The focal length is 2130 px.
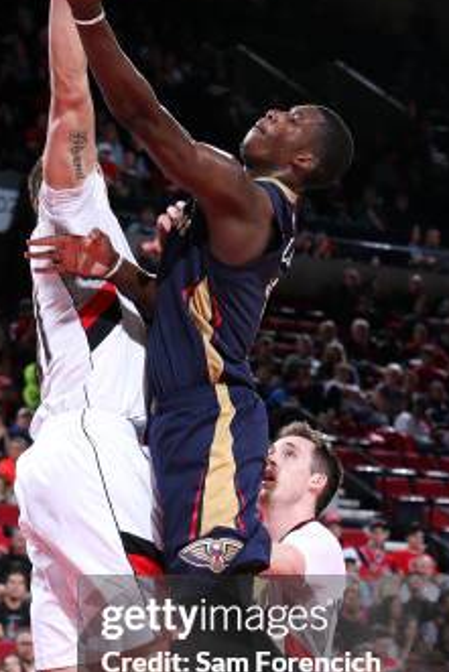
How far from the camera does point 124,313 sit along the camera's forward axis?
246 inches

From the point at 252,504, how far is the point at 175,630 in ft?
1.31

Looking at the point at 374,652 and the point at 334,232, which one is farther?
the point at 334,232

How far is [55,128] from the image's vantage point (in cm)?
607

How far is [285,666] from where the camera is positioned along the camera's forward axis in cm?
586

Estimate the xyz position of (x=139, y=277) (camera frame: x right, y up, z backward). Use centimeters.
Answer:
(-24, 17, -612)

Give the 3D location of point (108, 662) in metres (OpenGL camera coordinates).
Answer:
(-0.32, -0.89, -5.78)

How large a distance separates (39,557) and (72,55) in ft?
4.67

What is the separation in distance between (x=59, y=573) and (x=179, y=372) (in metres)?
0.67

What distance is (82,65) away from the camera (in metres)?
6.03

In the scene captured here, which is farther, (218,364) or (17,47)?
(17,47)

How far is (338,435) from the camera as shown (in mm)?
21667

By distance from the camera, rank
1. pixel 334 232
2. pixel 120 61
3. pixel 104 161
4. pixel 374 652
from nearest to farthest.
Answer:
pixel 120 61
pixel 374 652
pixel 104 161
pixel 334 232

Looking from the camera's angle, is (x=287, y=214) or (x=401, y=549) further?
(x=401, y=549)

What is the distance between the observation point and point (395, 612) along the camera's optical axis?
15.9 m

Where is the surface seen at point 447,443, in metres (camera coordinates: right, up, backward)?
(2.39, -1.15, -22.83)

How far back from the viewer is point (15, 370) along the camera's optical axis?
19.7 m

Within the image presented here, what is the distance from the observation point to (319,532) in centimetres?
709

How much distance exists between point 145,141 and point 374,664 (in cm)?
755

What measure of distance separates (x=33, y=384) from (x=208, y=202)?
2.37 metres

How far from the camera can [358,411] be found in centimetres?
2203

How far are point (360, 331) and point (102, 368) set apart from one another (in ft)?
58.6

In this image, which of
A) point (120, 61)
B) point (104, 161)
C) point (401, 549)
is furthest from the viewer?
point (104, 161)
